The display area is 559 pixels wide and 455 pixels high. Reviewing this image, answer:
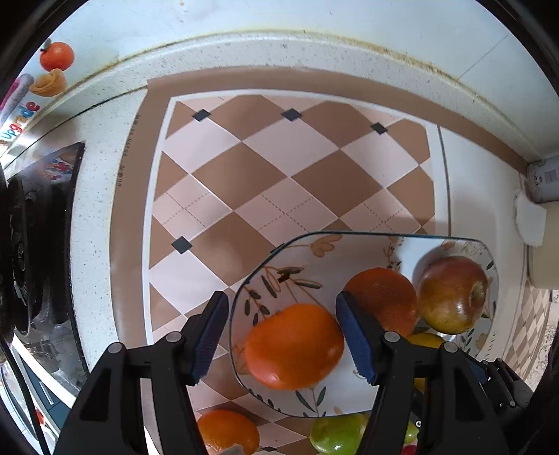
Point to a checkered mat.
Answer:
[280, 168]

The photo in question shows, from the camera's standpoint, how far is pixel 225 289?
0.16 meters

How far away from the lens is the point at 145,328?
16.0 centimetres

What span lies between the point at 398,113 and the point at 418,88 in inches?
1.91

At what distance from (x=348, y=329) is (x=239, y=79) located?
0.22 metres

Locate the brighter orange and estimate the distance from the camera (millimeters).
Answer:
[293, 346], 99 millimeters

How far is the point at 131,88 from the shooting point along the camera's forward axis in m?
0.16

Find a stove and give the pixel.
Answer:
[35,252]

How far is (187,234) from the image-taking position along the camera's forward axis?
0.533 ft

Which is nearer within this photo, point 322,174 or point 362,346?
point 362,346

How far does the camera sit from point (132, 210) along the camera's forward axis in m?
0.16

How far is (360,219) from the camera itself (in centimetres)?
16.5

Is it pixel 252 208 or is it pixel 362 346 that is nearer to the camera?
pixel 362 346

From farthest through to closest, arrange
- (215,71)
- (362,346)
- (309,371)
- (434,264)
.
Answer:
1. (215,71)
2. (434,264)
3. (309,371)
4. (362,346)

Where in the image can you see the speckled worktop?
(91, 182)

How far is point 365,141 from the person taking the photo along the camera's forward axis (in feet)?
0.55

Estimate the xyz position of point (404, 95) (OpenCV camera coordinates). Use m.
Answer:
(0.133, -0.153, 0.165)

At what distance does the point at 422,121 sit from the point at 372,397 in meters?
0.28

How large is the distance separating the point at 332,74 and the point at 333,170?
108 millimetres

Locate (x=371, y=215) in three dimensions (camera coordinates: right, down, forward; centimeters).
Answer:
(7.5, -1.8, 16.5)

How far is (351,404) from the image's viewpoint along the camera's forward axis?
0.459ft
